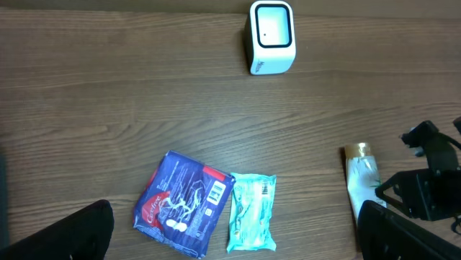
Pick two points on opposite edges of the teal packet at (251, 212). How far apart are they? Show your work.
True size ≈ 6.8 cm
Edge pixels: (230, 212), (271, 212)
Size in the image = 271 - 230 = 41 px
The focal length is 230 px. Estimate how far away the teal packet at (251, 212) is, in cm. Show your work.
Distance from the camera = focal length × true size / size in the image = 230 × 6.8 / 41 = 38.1 cm
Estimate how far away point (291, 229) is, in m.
0.419
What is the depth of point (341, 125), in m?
0.504
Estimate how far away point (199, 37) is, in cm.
50.5
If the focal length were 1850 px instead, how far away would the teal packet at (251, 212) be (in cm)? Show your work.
Distance from the camera = focal length × true size / size in the image = 1850 × 6.8 / 41 = 306.8 cm
